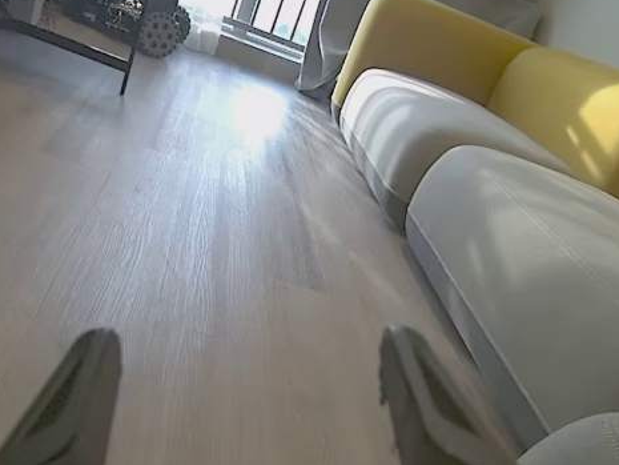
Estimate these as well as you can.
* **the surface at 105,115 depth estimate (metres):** 2.04
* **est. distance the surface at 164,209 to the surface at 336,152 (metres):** 1.26
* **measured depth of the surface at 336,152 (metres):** 2.67
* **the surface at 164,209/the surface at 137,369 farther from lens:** surface at 164,209
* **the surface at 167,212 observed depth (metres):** 1.52
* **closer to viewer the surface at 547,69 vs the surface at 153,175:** surface at 153,175
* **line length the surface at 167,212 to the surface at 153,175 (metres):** 0.22
